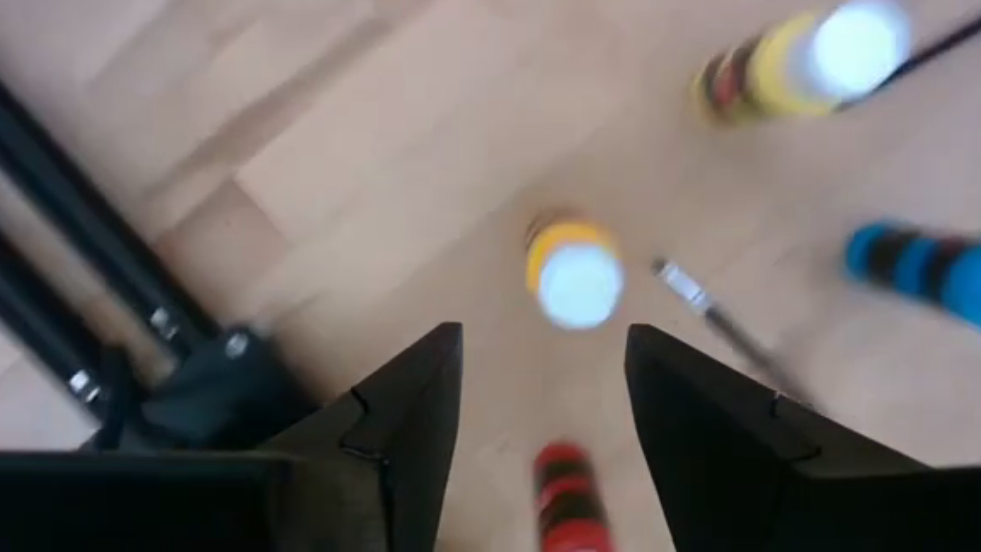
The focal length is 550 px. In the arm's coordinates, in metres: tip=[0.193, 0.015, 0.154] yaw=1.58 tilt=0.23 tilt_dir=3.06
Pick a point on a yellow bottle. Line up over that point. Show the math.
Yellow bottle: pixel (576, 273)
Where the gripper would land: (507, 248)
Offset right in the image ≈ 0.018 m
Offset up in the image ≈ 0.004 m
Image right, in the arm's axes = (cos(yaw), sin(yaw)) = (cos(1.58), sin(1.58)) = (-0.009, 1.000)
Image up, in the arm's axes = (-sin(yaw), cos(yaw)) = (-1.000, -0.009)
Move = offset right · image right + offset up · image up = 0.018 · (-0.009, 1.000) + 0.004 · (-1.000, -0.009) = (-0.004, 0.018) m
Target = tip + move = (0.193, 0.015) + (-0.004, 0.018) = (0.189, 0.033) m
Length of the move = √((-0.004)² + 0.018²) = 0.018 m
Already lined up (within 0.02 m)? 0.018 < 0.02, so yes
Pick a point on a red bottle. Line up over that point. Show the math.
Red bottle: pixel (567, 493)
Where the gripper would land: (507, 248)
Offset right in the image ≈ 0.026 m
Offset up in the image ≈ -0.108 m
Image right, in the arm's axes = (cos(yaw), sin(yaw)) = (cos(1.58), sin(1.58)) = (-0.009, 1.000)
Image up, in the arm's axes = (-sin(yaw), cos(yaw)) = (-1.000, -0.009)
Move = offset right · image right + offset up · image up = 0.026 · (-0.009, 1.000) + (-0.108) · (-1.000, -0.009) = (0.108, 0.027) m
Target = tip + move = (0.193, 0.015) + (0.108, 0.027) = (0.301, 0.042) m
Length of the move = √(0.108² + 0.027²) = 0.111 m
Already lined up (within 0.02 m)? 0.111 ≥ 0.02, so no
